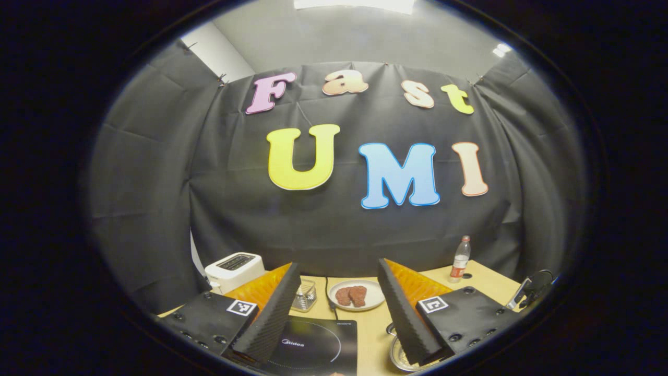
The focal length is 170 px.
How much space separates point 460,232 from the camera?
64.3 centimetres

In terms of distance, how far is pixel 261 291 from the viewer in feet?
0.289

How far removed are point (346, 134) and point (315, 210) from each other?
0.425 metres

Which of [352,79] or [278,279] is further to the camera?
[352,79]

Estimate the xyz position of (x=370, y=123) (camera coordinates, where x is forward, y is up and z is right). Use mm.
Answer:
(744, 376, 183)

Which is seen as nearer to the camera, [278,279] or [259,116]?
[278,279]

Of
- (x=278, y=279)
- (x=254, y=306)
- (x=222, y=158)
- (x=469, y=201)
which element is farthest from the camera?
(x=222, y=158)

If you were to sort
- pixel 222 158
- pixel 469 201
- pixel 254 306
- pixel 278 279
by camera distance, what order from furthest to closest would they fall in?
pixel 222 158 → pixel 469 201 → pixel 278 279 → pixel 254 306

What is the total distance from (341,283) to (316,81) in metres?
1.226

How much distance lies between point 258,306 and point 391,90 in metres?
1.081

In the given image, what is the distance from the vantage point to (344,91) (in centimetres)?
78.0

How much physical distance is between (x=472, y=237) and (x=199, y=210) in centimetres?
152.1

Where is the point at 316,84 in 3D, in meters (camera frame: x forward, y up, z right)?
(0.805, 0.726, -0.102)

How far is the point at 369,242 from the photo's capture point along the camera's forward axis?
69.9cm

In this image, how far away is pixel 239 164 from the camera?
75.4 cm

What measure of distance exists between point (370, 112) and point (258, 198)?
0.735 metres

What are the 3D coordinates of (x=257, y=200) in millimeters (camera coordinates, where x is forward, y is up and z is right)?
(736, -51, -363)

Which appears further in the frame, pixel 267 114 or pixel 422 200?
pixel 267 114

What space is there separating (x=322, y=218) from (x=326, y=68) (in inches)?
42.54

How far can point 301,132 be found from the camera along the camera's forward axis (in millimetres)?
762

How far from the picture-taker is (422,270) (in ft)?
2.139

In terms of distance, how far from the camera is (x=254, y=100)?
81.7 centimetres

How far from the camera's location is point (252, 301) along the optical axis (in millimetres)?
73
